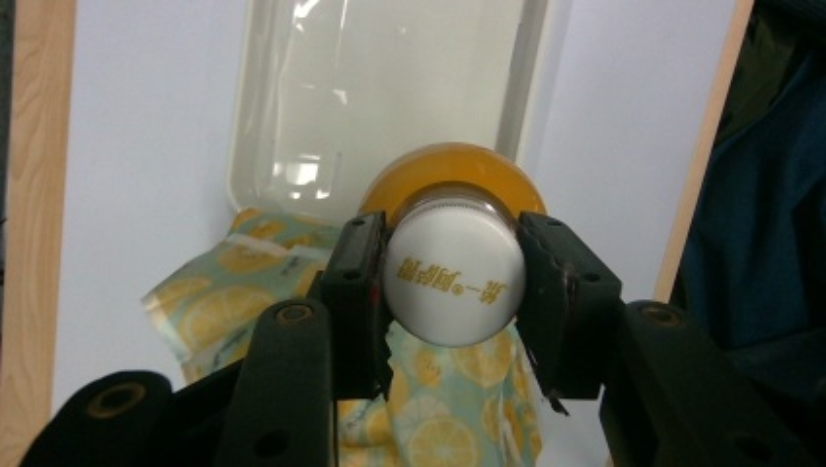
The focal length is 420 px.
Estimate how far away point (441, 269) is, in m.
0.09
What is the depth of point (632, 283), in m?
0.33
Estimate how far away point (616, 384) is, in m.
0.07
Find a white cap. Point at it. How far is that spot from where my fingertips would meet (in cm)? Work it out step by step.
Where the fingertips would meet: at (448, 261), depth ~ 11.4 cm
White cap: at (454, 263), depth ~ 9.0 cm
Forward = object depth - fingertip depth = 9.0 - 11.4 = -2.4 cm
Right of the fingertips ~ -0.1 cm
Down from the fingertips ~ -0.1 cm
Total distance = sqrt(forward**2 + right**2 + down**2) = sqrt((-2.4)**2 + (-0.1)**2 + (-0.1)**2) = 2.4 cm
